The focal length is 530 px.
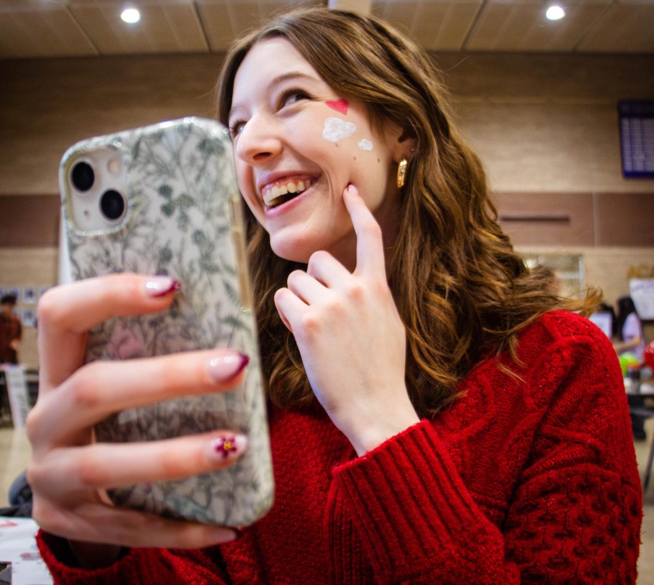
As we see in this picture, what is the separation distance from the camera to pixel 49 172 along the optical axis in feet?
16.0

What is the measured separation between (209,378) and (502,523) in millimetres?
577

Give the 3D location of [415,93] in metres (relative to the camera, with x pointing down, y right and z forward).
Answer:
(-0.38, 0.17, 1.01)

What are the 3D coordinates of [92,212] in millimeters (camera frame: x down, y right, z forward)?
(-68, -199, 450)

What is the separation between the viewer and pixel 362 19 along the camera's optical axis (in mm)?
1004

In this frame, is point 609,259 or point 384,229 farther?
point 609,259

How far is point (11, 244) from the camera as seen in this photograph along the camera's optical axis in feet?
16.1

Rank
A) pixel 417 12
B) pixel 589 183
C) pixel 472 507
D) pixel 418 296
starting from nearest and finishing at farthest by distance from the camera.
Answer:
pixel 472 507, pixel 418 296, pixel 417 12, pixel 589 183

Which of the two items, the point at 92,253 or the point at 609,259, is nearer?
the point at 92,253

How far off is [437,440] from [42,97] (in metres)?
5.42

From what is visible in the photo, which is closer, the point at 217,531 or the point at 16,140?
the point at 217,531

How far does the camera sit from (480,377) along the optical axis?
86cm

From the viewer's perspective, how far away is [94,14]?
412 cm

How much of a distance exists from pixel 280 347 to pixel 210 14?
397 cm

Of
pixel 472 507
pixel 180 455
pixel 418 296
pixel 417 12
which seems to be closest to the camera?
pixel 180 455

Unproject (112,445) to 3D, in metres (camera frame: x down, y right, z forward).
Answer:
(0.12, -0.16, 0.40)

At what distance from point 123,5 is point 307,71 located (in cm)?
392

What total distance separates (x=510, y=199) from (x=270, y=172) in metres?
4.49

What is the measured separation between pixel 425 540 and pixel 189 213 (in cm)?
45

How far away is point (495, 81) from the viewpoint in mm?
4953

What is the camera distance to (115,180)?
1.45 ft

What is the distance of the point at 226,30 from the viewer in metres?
4.38

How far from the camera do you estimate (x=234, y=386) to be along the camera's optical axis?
38 cm
